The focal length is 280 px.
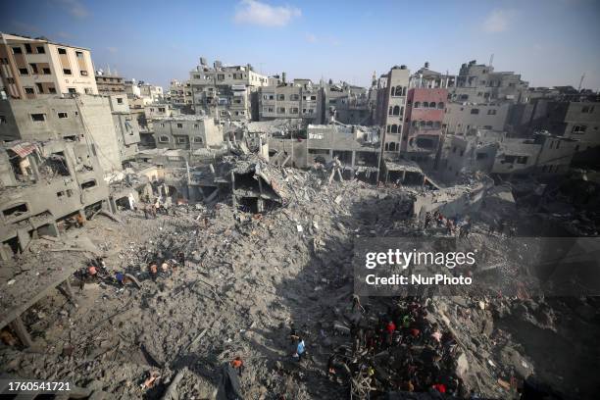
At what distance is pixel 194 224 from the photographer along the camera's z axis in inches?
891

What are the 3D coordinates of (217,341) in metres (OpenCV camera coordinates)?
(-3.59, 6.14, 12.34)

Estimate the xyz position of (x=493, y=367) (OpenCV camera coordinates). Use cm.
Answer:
(834, 720, 1227)

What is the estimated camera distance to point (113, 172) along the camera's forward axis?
3042cm

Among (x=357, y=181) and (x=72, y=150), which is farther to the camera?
(x=357, y=181)

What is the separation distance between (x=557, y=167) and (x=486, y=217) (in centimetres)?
1410

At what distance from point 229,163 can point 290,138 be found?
41.6ft

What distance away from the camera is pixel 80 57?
1377 inches

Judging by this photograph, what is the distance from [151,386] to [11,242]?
14.7 meters

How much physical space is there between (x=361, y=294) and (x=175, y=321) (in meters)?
9.17

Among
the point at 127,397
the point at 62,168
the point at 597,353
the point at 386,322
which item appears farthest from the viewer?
the point at 62,168

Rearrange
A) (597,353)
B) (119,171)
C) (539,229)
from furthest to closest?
(119,171) > (539,229) > (597,353)

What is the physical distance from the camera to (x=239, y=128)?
39969 millimetres

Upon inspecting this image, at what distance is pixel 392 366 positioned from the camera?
10.8 m

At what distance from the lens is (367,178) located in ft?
118

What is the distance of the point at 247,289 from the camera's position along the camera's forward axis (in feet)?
50.2

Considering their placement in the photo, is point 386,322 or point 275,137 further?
point 275,137

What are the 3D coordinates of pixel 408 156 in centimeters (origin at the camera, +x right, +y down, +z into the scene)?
(1475, -594, 3875)

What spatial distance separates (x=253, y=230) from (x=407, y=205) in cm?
1353

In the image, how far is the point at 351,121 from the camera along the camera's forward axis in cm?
5278

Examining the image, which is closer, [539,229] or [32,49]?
[539,229]

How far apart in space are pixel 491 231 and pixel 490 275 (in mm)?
7157

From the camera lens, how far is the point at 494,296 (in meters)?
15.9
